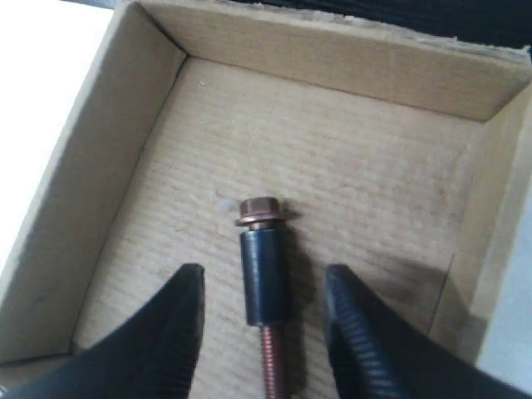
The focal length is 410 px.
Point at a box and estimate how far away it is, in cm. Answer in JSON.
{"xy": [100, 166], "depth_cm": 18.0}
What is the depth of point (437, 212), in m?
0.150
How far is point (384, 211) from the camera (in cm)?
15.6
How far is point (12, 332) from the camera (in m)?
0.162
